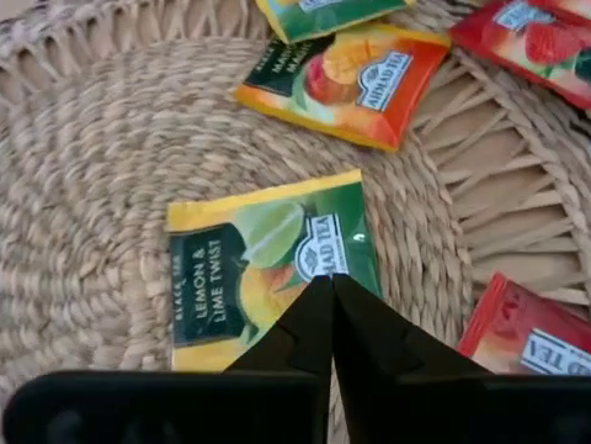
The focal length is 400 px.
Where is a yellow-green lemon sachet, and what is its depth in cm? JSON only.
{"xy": [261, 265], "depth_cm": 14.3}
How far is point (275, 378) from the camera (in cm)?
3.6
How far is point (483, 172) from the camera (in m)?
0.146
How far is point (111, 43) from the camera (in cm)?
20.8
